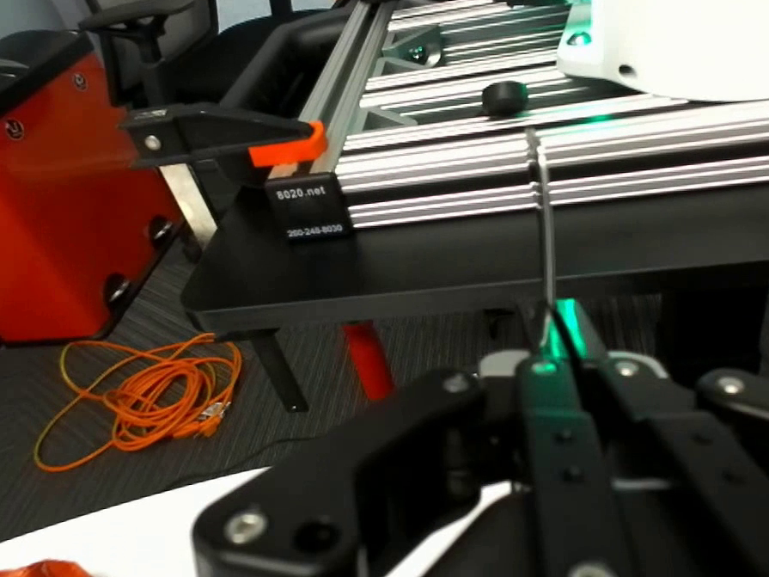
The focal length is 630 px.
Set the gripper width for the black end cap at (309,208): how wide is it (mm)? Answer in JSON.
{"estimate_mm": 38}
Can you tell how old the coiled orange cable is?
No, I can't tell its age.
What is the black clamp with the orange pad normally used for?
It is used to hold things firmly in place.
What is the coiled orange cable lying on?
The dark carpeted floor.
